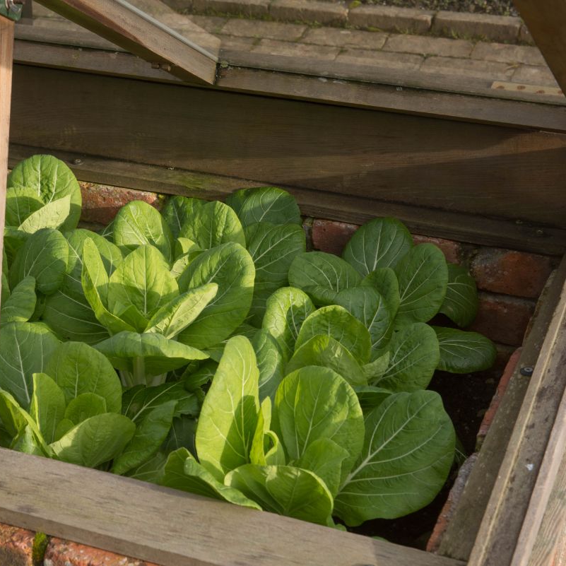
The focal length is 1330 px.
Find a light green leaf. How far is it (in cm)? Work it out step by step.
Location: (230, 411)
Endpoints: (217, 477), (243, 336)
Size in pixels = √((243 - 217)² + (477 - 336)²) = 143 px
Actual size ≈ 20.5 cm
Distance = focal length · actual size / size in pixels = 1330 · 20.5 / 143 = 190.7 cm
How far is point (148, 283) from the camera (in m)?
2.197
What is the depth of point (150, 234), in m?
2.436
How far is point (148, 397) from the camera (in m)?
2.152
